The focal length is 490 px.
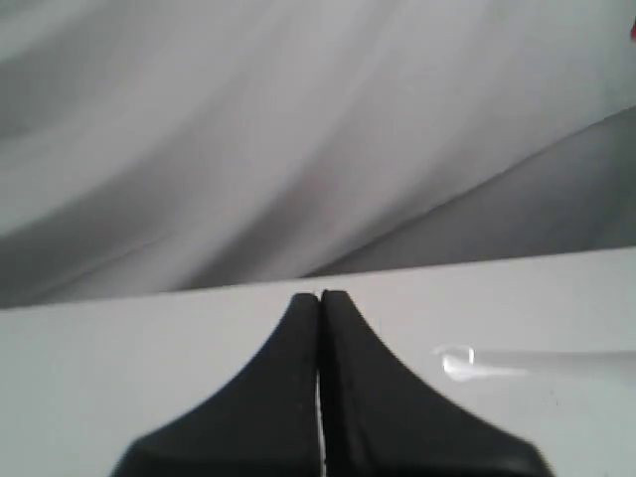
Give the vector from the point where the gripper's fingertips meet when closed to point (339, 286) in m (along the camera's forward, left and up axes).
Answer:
(0.454, -0.026, -0.051)

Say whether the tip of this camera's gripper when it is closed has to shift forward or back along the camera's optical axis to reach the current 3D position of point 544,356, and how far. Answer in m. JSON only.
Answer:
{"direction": "forward", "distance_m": 0.310}

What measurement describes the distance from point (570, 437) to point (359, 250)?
1.397ft

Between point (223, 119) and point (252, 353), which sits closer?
point (252, 353)

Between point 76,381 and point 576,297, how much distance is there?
0.502 m

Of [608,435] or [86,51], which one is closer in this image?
[608,435]

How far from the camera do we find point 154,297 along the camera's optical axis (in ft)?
1.975

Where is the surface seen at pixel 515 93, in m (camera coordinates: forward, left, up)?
(0.707, -0.286, 0.176)

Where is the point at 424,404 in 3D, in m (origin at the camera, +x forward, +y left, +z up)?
(0.068, -0.015, -0.026)

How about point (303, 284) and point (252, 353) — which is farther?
point (303, 284)

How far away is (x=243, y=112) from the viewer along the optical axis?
681mm

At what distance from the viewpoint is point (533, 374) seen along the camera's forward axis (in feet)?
1.358

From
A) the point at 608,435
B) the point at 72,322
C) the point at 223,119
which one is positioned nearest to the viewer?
the point at 608,435

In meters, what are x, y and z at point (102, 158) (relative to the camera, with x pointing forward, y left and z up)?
(0.695, 0.300, 0.082)

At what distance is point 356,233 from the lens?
0.742 metres

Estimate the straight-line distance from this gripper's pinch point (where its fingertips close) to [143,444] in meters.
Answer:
0.068

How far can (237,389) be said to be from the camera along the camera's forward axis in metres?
0.073

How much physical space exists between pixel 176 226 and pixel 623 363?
1.868ft

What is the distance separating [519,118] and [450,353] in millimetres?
418

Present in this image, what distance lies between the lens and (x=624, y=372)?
0.405 m

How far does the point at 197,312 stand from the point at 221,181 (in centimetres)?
21.8

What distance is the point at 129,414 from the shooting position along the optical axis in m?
0.422

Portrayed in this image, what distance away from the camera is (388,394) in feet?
0.235

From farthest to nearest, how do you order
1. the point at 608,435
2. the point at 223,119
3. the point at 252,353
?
the point at 223,119
the point at 252,353
the point at 608,435

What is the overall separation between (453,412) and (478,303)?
47.8cm

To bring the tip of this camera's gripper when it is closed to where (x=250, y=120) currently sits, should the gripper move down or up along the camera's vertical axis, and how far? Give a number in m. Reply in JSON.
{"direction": "up", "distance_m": 0.166}

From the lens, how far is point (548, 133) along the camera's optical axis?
2.390ft
